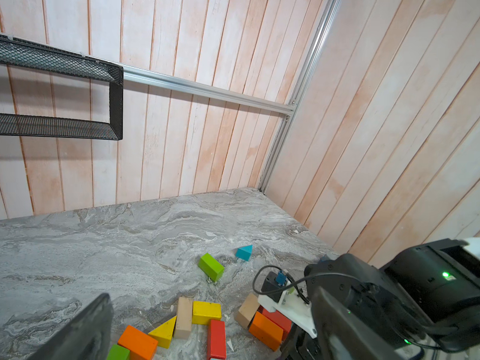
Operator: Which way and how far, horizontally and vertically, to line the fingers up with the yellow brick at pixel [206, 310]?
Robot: left 1.1cm, down 29.5cm
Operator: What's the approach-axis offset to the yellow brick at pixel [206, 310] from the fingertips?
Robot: 18.5cm
